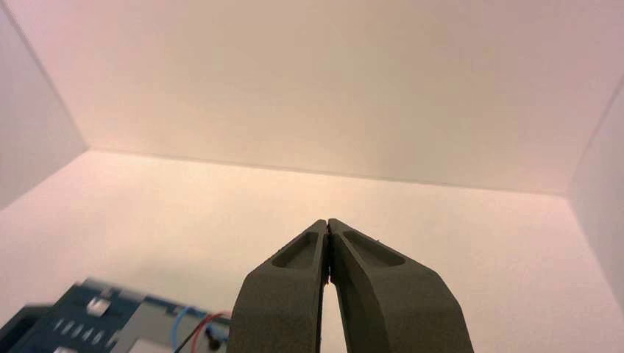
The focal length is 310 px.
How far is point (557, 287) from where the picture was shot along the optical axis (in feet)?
1.45

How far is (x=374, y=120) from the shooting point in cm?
57.6

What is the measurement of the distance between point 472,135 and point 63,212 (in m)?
0.83

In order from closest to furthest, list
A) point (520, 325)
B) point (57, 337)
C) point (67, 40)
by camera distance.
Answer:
point (57, 337)
point (520, 325)
point (67, 40)

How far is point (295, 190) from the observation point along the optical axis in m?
0.65

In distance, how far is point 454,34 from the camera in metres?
0.46

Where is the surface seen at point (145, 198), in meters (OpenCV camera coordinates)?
(-0.354, 0.052, 0.668)

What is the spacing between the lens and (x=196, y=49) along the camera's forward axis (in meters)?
0.58

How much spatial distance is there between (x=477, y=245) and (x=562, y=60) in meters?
0.30

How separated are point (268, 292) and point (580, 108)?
597mm

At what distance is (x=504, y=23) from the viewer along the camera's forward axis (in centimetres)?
43.5

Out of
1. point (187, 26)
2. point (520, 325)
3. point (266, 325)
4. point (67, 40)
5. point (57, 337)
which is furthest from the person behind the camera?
point (67, 40)

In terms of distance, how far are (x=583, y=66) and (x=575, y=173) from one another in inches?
7.43

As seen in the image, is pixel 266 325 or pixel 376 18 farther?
pixel 376 18

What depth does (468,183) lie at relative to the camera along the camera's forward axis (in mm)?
602

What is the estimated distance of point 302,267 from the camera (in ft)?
0.29

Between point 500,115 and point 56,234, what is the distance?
0.84m

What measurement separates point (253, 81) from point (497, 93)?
0.42 metres

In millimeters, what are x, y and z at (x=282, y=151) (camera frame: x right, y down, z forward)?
(-59, -49, 675)

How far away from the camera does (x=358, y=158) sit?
634 millimetres

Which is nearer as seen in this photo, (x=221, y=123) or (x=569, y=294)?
(x=569, y=294)

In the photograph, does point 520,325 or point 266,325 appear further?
point 520,325

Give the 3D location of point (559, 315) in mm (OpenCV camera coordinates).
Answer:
(330, 188, 411)
